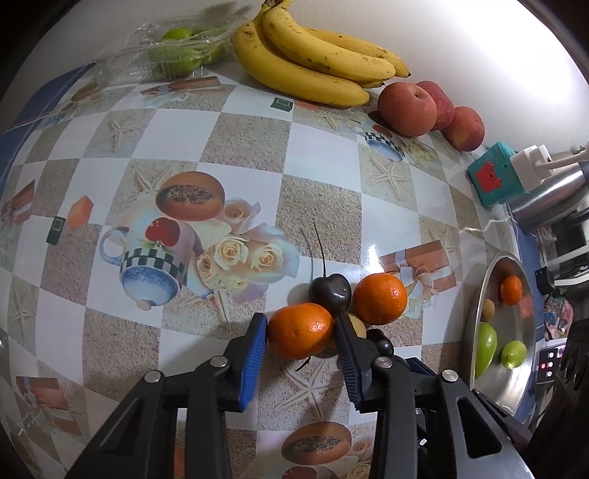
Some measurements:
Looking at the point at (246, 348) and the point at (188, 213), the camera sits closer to the point at (246, 348).
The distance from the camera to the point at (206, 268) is 13.7 cm.
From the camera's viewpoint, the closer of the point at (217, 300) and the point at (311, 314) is the point at (311, 314).
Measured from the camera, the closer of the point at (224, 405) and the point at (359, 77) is the point at (224, 405).
